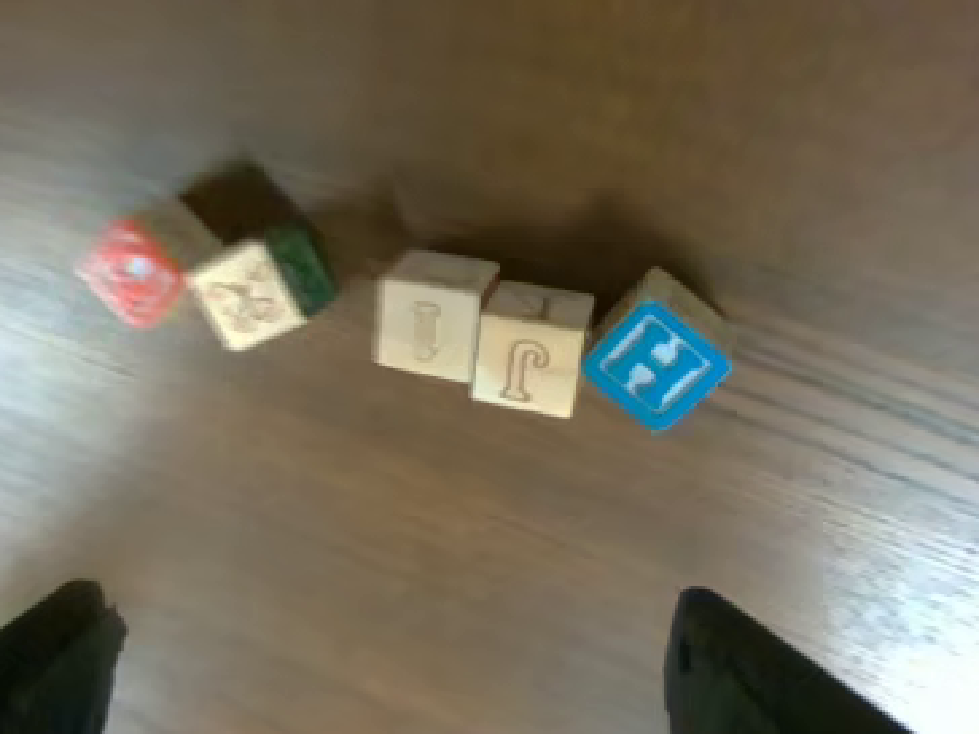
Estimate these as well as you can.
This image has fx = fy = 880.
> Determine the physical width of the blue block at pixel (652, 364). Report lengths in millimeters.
Around 29 millimeters
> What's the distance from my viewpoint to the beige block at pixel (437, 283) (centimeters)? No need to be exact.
Around 25 centimeters
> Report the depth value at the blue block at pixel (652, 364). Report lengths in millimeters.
Around 236 millimeters
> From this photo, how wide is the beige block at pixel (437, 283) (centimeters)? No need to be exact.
Around 3 centimeters
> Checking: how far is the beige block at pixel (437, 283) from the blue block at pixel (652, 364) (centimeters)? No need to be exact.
Around 6 centimeters
